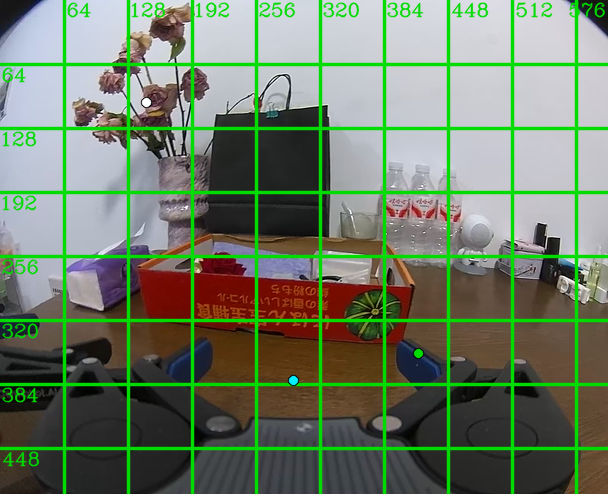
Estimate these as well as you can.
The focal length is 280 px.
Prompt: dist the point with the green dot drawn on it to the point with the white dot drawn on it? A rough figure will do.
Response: about 23 in

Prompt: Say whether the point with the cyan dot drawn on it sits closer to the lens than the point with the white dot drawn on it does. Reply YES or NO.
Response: YES

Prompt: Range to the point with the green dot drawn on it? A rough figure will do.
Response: about 4 in

